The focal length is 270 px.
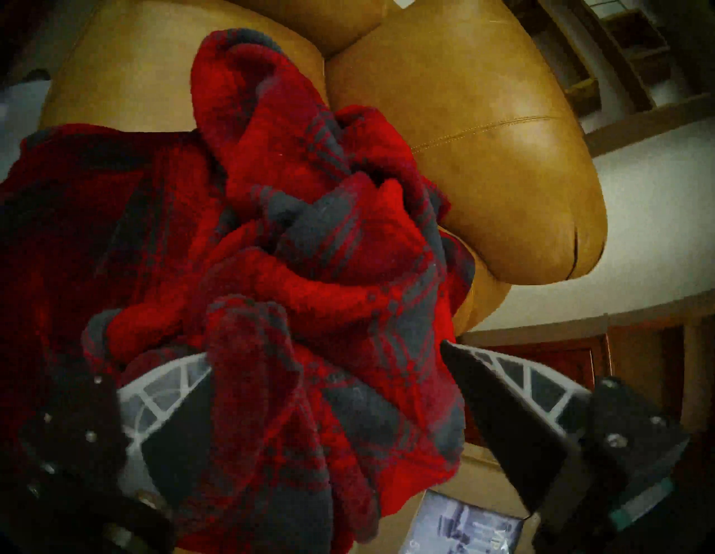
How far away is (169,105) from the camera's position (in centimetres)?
33.7

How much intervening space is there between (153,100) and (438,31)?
1.929 ft

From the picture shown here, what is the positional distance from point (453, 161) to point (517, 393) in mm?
514

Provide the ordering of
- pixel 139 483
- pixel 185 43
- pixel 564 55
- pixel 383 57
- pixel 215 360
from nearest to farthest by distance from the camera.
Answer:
pixel 139 483
pixel 215 360
pixel 185 43
pixel 383 57
pixel 564 55

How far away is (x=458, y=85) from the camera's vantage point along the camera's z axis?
19.36 inches

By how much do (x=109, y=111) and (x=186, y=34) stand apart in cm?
21.6

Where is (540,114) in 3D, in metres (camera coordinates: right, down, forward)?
(0.354, -0.298, 0.450)

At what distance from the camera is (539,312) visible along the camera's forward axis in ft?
4.441

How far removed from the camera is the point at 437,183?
1.694 feet

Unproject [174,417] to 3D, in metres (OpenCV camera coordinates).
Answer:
(-0.045, 0.037, 0.061)

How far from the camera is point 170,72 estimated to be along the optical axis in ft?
1.127

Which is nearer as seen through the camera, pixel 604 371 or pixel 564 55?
pixel 604 371

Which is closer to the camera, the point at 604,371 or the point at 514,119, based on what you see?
the point at 514,119

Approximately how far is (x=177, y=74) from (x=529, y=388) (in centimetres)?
54.2

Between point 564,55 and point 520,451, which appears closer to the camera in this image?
point 520,451

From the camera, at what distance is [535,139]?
450 mm

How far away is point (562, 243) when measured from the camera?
0.461 meters

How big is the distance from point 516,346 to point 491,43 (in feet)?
3.539

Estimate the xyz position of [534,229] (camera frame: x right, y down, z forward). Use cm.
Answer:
(33.5, -7.9, 47.2)

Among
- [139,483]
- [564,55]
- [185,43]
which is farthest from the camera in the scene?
[564,55]

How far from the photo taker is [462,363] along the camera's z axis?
3.73 inches

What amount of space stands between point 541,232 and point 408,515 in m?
0.496

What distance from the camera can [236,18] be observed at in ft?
1.460
